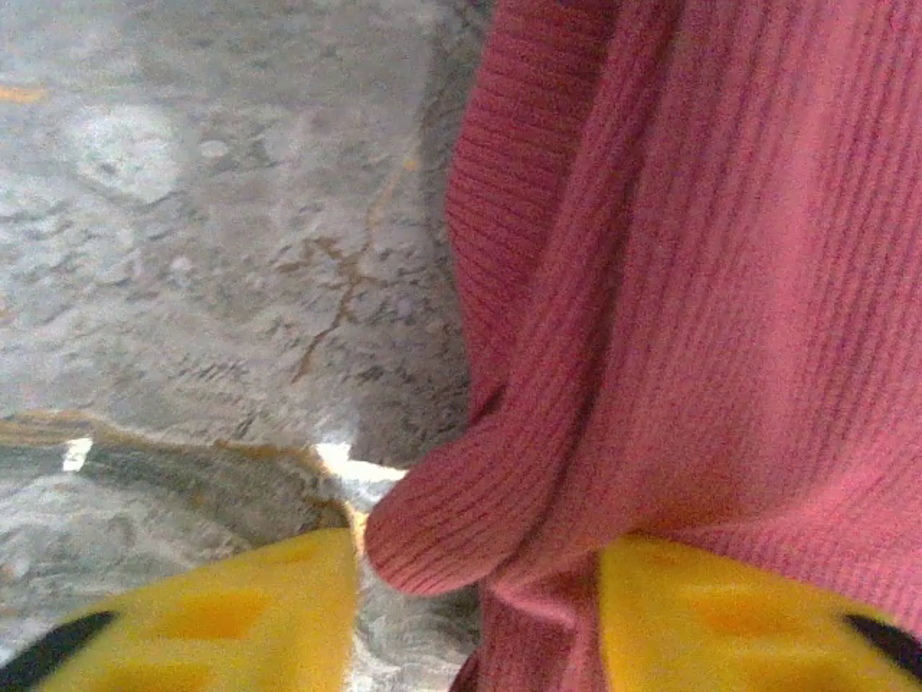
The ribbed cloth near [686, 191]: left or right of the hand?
Right
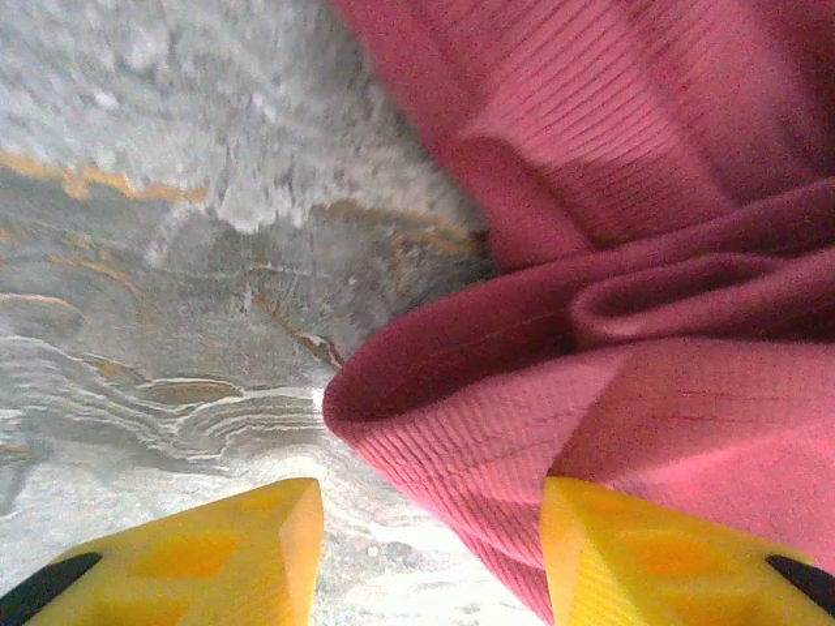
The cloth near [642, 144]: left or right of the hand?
Right
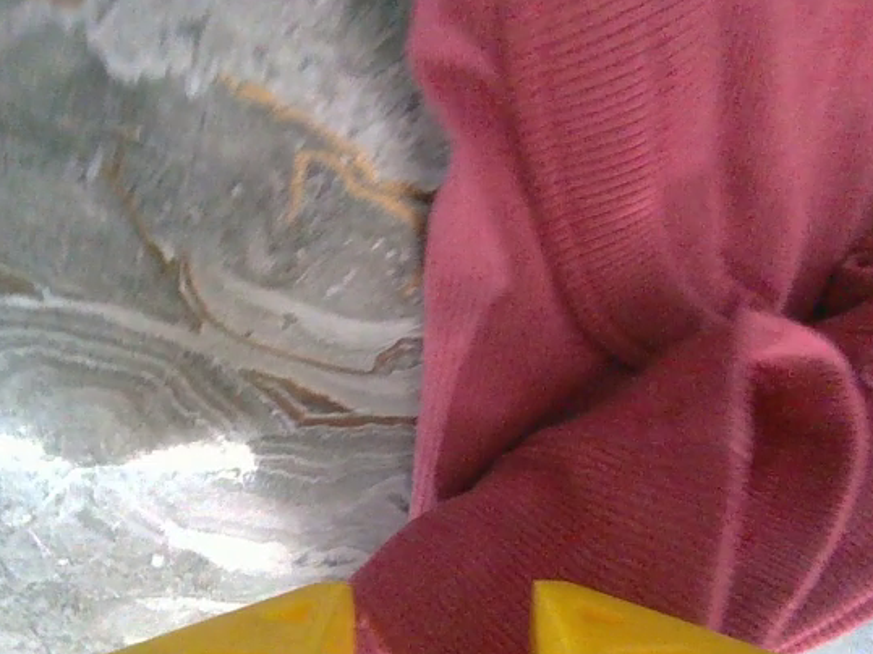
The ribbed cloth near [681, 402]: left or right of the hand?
Right
